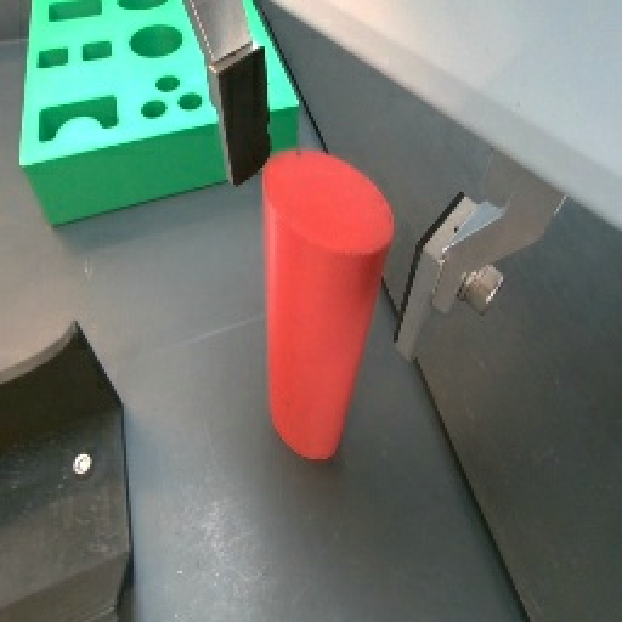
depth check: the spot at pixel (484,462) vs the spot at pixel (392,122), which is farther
spot at pixel (392,122)

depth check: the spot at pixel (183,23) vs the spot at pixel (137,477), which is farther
spot at pixel (183,23)

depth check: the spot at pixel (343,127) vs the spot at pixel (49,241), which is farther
spot at pixel (343,127)

